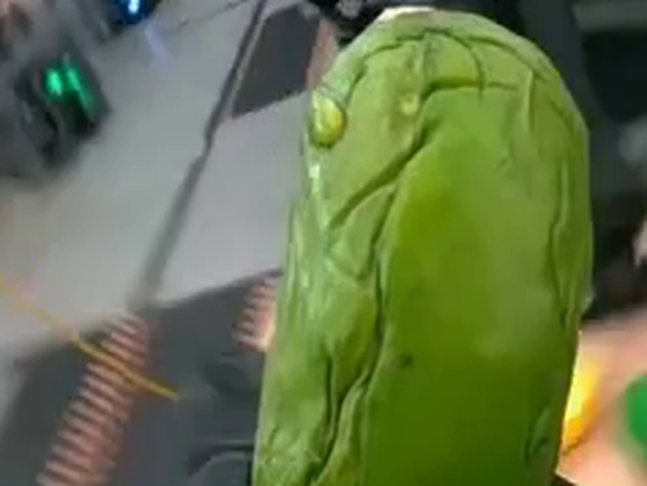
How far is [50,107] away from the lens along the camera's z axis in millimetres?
4845

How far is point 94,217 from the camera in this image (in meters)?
3.953

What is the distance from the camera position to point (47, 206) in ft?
14.248

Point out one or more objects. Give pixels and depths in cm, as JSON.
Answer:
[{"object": "green cucumber", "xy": [413, 397], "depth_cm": 7.8}]

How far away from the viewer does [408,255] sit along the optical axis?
77mm

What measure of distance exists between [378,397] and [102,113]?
5210mm

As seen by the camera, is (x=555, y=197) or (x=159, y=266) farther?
(x=159, y=266)

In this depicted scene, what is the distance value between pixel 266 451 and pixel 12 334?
347.9 cm

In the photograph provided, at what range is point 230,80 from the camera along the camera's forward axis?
4.671m

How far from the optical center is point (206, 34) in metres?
5.527

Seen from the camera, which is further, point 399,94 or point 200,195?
point 200,195

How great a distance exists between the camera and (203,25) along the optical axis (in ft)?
18.715

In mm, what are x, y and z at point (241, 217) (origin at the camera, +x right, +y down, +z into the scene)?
(-311, -91, 3349)

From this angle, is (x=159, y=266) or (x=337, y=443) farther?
(x=159, y=266)

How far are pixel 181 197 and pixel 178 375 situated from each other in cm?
123.6

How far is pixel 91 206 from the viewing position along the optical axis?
409.2 centimetres

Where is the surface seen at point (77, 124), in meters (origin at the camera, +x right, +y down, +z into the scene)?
(-1.363, -0.648, 4.939)
